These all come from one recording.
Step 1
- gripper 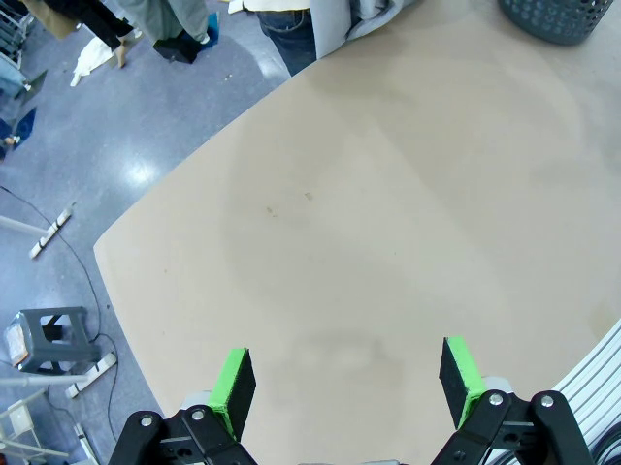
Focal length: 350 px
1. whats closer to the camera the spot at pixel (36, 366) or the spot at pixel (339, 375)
spot at pixel (339, 375)
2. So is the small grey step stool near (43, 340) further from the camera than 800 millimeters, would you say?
yes
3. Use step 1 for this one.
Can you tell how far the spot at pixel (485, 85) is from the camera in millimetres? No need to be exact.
436
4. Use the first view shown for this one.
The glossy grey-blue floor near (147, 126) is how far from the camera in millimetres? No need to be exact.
1740
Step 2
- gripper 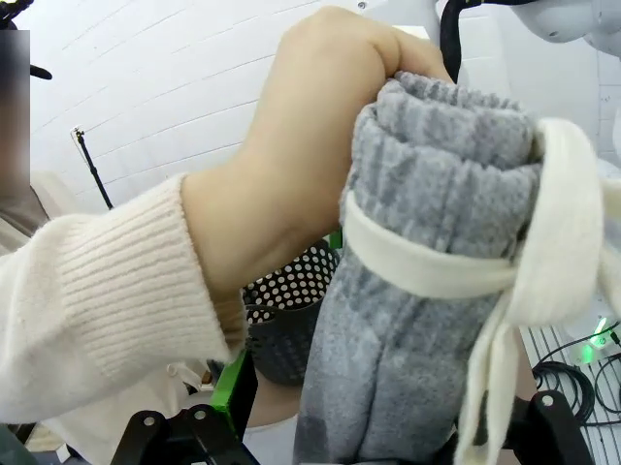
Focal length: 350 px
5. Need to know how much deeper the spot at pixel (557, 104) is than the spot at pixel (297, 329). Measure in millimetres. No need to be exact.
790
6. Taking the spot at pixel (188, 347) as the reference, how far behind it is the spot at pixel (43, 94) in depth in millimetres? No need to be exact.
1524
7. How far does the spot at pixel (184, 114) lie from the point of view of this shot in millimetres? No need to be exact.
1671
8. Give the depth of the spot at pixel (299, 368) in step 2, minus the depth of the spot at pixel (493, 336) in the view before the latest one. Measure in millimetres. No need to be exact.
213
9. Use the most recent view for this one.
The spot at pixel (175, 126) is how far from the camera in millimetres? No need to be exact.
1713
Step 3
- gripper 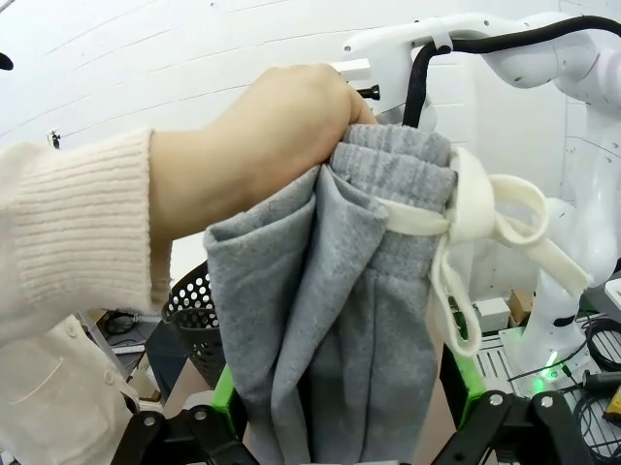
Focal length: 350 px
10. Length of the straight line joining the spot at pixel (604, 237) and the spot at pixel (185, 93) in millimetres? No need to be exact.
1756
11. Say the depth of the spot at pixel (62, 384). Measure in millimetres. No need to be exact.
428
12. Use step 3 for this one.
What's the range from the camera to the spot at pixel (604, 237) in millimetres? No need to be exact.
450
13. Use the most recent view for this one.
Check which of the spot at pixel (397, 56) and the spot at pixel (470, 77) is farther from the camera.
spot at pixel (470, 77)
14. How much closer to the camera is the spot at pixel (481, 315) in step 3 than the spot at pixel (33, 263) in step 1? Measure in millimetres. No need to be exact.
356
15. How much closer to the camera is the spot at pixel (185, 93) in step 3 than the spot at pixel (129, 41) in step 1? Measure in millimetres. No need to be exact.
378
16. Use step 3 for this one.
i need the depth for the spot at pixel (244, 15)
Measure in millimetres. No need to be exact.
1407
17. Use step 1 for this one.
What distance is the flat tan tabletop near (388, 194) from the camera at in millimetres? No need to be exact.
441
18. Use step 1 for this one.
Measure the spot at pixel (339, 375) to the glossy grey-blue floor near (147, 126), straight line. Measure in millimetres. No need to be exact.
1807
